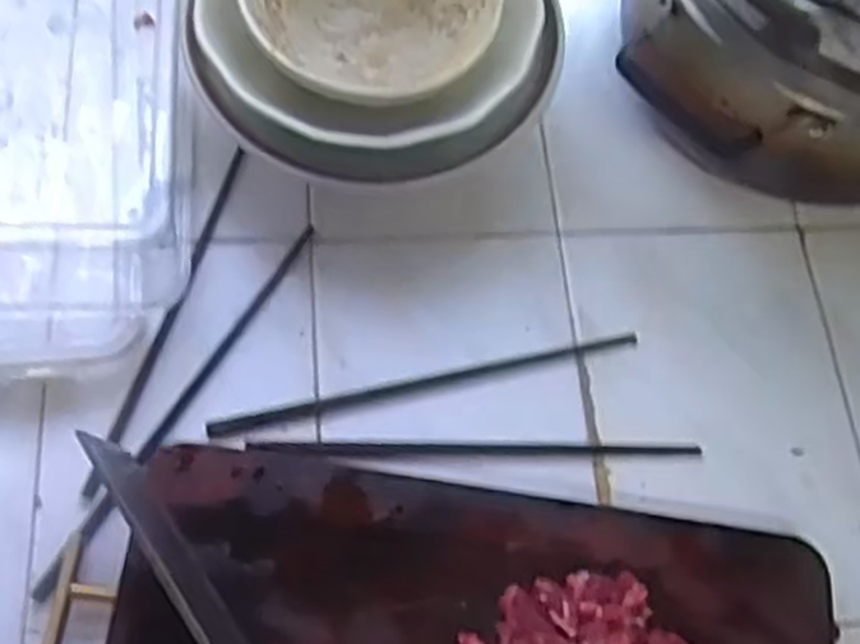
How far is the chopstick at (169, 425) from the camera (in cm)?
53.6
